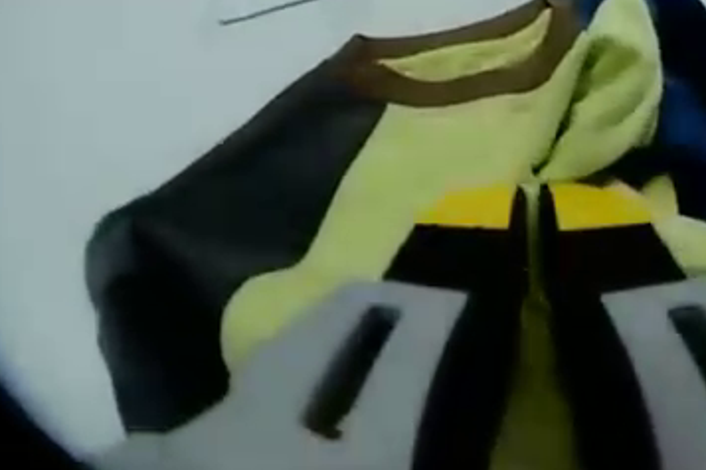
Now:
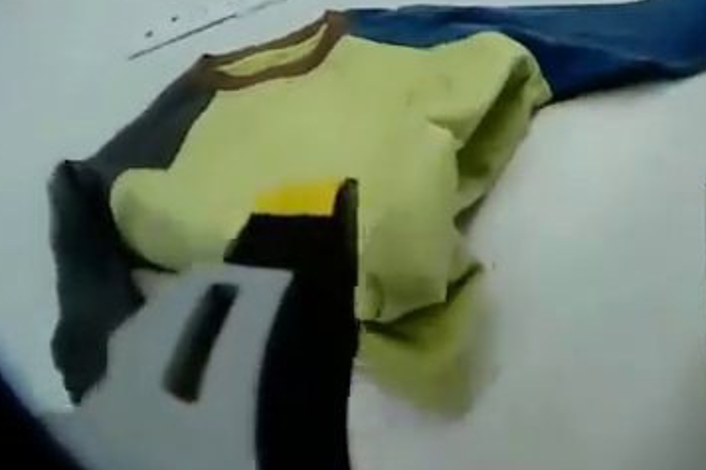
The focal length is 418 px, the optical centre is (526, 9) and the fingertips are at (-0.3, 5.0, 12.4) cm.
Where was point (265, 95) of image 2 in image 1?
[479, 122]
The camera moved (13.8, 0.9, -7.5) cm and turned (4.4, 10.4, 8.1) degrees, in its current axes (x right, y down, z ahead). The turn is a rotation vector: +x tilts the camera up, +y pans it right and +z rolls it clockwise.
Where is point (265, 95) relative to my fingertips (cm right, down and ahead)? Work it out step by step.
Same point in image 1: (479, 122)
Lens distortion: too large to triangulate
Depth ≈ 24.7 cm
Right of the camera ≈ -18.3 cm
Down from the camera ≈ 6.0 cm
Offset = (right, down, depth) - fingertips = (-18.3, 6.0, 24.7) - (-0.3, 5.0, 12.4) = (-18.0, 1.0, 12.3) cm
Would the fingertips close on that exact spot? no
